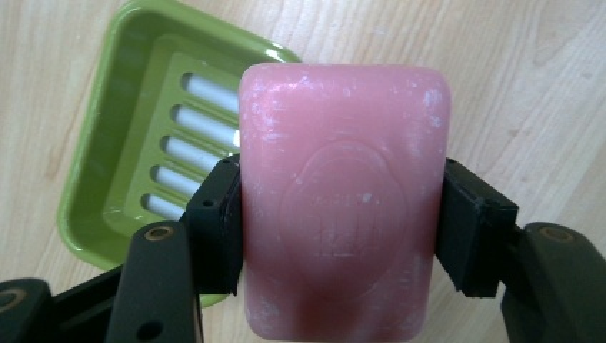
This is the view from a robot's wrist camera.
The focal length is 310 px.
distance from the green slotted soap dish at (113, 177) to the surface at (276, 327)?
Roughly 130 mm in a straight line.

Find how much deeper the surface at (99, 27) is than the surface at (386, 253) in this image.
It's 89 mm farther away.

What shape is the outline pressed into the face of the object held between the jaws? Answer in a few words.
A faint oval

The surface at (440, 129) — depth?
Looks like 72 mm.

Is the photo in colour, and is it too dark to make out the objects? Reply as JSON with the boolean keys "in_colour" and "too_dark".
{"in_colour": true, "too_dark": false}

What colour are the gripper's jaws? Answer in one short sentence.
The gripper's jaws are black.

